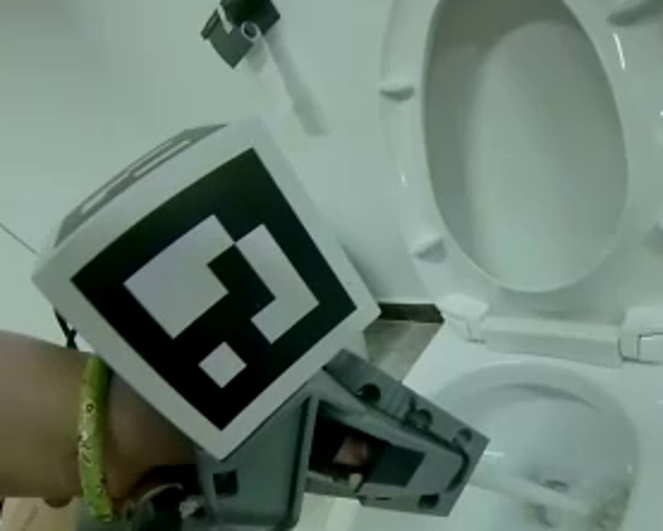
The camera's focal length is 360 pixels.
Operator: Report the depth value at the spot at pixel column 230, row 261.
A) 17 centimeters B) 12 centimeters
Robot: B) 12 centimeters
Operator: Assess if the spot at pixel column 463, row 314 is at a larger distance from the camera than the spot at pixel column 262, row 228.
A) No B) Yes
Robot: B) Yes
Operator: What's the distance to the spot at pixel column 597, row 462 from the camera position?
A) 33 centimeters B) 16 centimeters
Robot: A) 33 centimeters
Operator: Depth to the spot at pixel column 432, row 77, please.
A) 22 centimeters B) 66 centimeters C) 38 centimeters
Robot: C) 38 centimeters
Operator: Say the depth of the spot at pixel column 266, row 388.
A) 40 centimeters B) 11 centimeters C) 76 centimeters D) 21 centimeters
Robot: B) 11 centimeters
